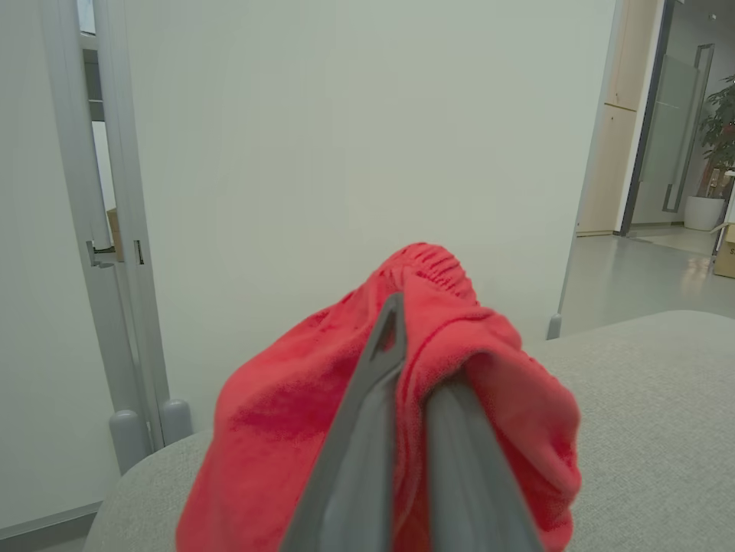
[request] Is it the surface at (112, 406) or the surface at (483, 127) that's closer to the camera?
[reply] Going with the surface at (112, 406).
[request] Between the surface at (308, 242) and the surface at (102, 262), which is nearer the lens?
[reply] That would be the surface at (102, 262).
[request] how about the surface at (589, 223), is it farther than 1700 millimetres from the camera
[reply] yes
[request] Who is nearer to the camera, the surface at (637, 74) or the surface at (190, 103)?
[reply] Looks like the surface at (190, 103).
[request] Calculate the distance from the surface at (637, 74) to the surface at (589, 223). Use mm. Roughly is fine.
[reply] ~1404 millimetres
